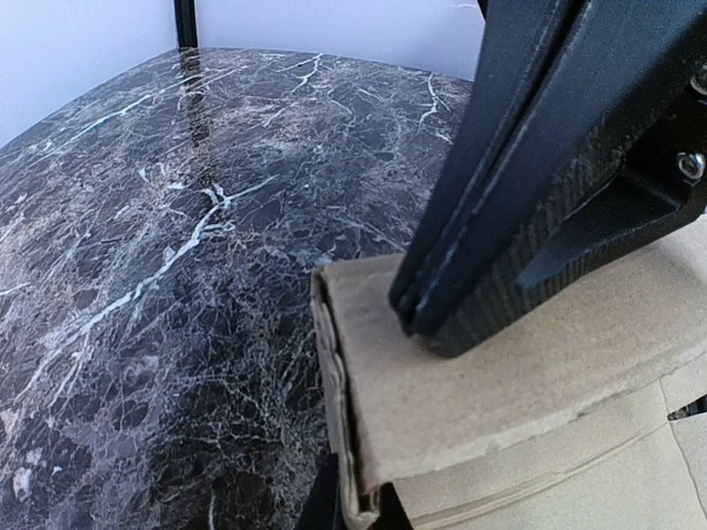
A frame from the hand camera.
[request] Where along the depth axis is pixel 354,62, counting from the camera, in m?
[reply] approximately 0.502 meters
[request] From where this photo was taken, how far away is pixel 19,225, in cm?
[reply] approximately 22.7 centimeters
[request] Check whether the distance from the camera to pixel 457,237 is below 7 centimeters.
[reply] yep
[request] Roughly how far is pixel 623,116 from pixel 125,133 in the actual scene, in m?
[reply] approximately 0.411 meters
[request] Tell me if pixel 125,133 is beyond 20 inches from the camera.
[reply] nope
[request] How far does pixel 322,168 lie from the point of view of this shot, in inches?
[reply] approximately 11.4 inches
